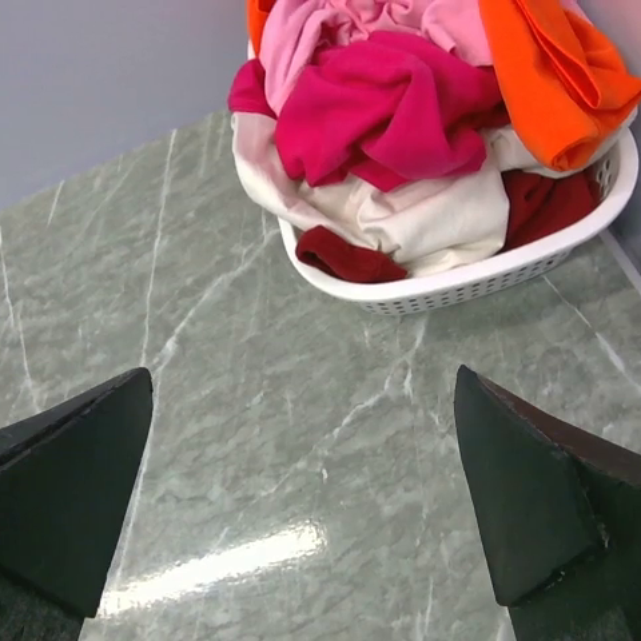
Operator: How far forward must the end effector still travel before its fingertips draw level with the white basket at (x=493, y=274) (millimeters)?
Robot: Approximately 153 millimeters.
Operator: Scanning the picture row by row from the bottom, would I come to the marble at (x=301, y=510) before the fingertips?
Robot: Yes.
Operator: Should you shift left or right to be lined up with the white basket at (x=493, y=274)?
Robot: Right.
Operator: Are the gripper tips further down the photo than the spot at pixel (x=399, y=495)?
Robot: No.
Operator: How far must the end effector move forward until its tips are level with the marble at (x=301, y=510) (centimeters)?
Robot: Approximately 5.5 centimeters.
